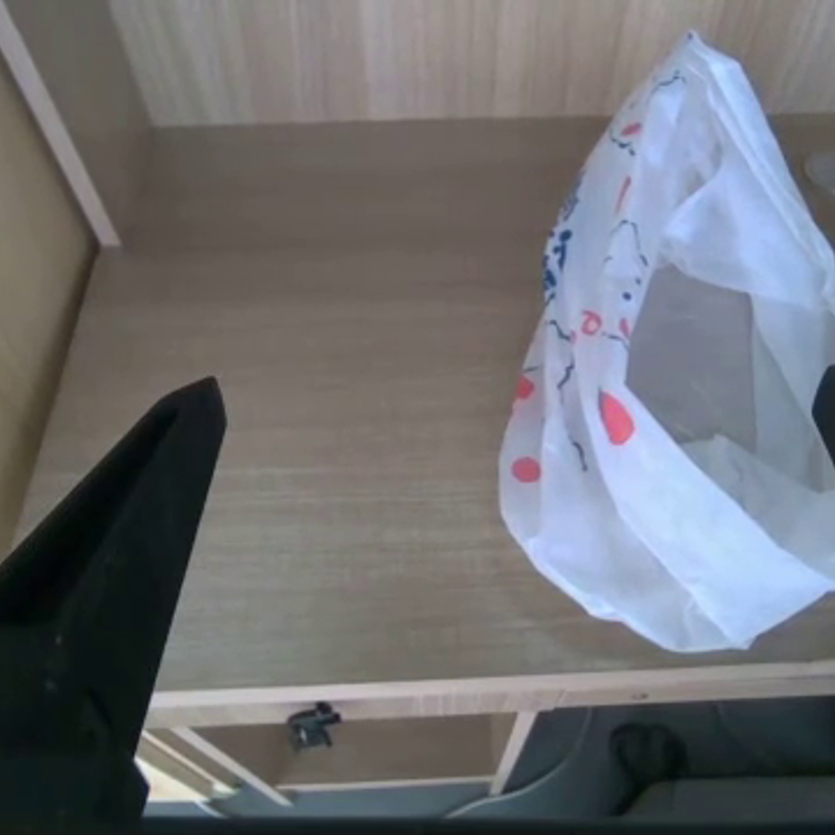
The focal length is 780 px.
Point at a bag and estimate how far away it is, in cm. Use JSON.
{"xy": [673, 502], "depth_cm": 34.2}
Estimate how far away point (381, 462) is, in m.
0.443
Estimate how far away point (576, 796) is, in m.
0.962
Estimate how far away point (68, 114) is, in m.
0.461
